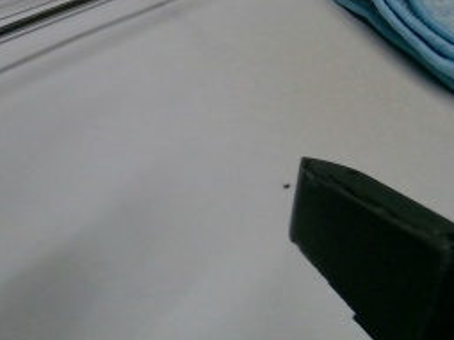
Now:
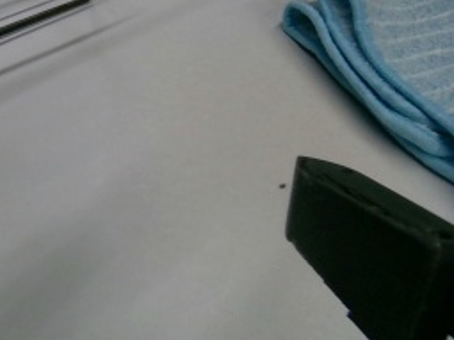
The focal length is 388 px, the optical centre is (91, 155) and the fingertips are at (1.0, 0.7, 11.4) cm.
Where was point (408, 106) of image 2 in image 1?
out of view
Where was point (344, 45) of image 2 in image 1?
[396, 5]
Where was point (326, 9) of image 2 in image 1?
out of view
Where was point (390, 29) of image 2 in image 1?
out of view
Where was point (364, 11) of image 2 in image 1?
out of view
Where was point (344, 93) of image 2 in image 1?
[395, 50]
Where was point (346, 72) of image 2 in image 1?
[399, 28]
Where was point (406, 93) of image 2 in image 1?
out of view
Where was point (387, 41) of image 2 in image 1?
[434, 3]
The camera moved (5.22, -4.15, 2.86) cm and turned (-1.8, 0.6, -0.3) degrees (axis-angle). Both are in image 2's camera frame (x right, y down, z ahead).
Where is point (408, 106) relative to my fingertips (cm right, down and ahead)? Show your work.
Same point in image 1: out of view, so can't triangulate
Estimated depth: about 20.4 cm
Right of the camera: about 16.9 cm
Down from the camera: about -2.6 cm
Offset = (right, down, depth) - fingertips = (16.9, -2.6, 20.4) - (1.0, 0.7, 11.4) = (15.9, -3.3, 9.0) cm
Between the fingers? no
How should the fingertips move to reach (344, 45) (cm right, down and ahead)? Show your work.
Same point in image 1: (396, 5)
Lens distortion: small
Corrected for the turn = (396, 5) rotated by (1.8, -0.6, 0.3) degrees = (394, -6)
Disparity in y = -6 - 45 = -51 px
Pixels from centre = -6 - 155 = -161 px
Depth = (focal length * move down - pixels from centre * move ahead) / disparity = (388 * (-4.15) - (-161) * 2.86) / (-51) = (-1610.2 - (-460.46)) / (-51) = -1149.74 / (-51) = 22.5 cm
Right of the camera: about 14.9 cm
Down from the camera: about -6.4 cm
Offset = (right, down, depth) - fingertips = (14.9, -6.4, 22.5) - (1.0, 0.7, 11.4) = (13.9, -7.1, 11.1) cm
Between the fingers? no
